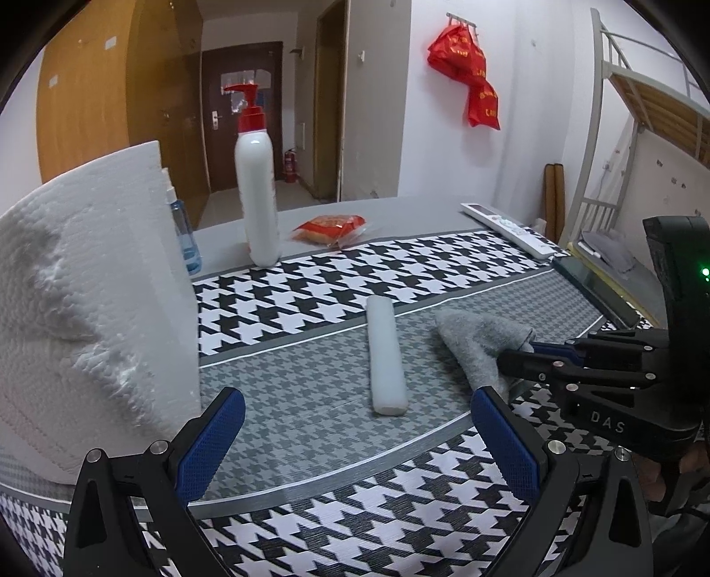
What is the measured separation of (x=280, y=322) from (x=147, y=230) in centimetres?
13.2

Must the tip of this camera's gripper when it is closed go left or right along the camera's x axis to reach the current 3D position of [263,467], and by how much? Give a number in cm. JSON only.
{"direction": "left", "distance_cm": 5.3}

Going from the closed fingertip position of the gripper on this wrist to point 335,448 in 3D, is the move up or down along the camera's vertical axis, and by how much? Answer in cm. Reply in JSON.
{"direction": "down", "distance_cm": 4.7}

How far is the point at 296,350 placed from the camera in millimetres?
201

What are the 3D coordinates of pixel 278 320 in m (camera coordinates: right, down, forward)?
(-0.067, 0.010, 0.225)

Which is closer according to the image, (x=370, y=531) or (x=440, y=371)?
(x=370, y=531)

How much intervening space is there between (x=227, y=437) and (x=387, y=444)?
0.095m

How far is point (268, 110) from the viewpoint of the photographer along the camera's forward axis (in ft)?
8.786

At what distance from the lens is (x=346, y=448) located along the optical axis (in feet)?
0.475

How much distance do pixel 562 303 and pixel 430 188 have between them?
1264 mm

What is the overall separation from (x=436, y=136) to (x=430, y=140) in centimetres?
4.4

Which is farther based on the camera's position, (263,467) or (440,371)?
(440,371)

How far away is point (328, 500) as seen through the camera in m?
0.120

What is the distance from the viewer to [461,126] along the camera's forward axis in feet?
3.748

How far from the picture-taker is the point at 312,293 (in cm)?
25.5

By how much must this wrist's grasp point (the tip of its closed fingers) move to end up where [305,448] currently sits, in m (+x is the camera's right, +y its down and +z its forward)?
(-0.030, 0.047, 0.013)

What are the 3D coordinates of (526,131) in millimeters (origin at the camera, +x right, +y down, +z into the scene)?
(1137, -1190, 1273)

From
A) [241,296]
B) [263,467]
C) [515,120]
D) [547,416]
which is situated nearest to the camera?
[263,467]

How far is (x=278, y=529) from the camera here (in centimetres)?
10.4

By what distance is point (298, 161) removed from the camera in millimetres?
3009

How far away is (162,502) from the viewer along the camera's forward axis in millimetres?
41

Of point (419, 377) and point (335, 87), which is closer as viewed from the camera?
point (419, 377)

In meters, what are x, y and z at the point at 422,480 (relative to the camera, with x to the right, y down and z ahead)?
(0.037, 0.097, 0.129)

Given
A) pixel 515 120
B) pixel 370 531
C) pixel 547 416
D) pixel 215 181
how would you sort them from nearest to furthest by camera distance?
pixel 370 531
pixel 547 416
pixel 515 120
pixel 215 181

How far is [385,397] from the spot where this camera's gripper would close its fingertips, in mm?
40

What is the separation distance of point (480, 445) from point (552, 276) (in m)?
0.283

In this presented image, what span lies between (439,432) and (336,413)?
0.067m
